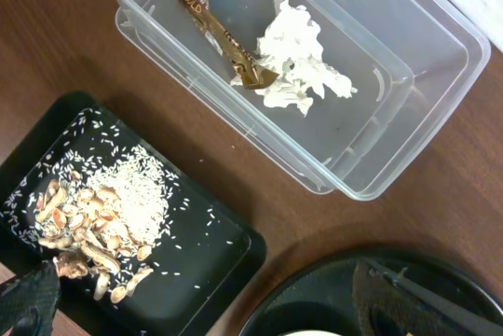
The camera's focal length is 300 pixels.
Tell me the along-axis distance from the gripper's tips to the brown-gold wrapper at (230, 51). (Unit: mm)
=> 273
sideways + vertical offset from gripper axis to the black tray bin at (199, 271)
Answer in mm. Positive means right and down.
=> -10, 186
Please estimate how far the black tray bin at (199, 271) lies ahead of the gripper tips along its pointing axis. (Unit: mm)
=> 190
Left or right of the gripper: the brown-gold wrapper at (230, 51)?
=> right
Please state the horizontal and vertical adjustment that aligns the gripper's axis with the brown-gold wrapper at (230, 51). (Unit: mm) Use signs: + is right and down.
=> 24, -42
